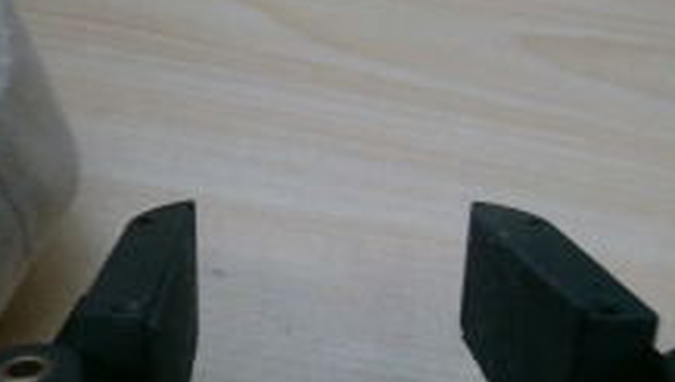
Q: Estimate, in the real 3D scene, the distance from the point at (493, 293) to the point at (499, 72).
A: 10 centimeters
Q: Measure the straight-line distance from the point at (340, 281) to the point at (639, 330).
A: 7 centimeters
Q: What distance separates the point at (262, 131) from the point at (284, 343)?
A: 5 centimeters
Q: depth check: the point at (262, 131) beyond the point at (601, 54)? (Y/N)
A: N
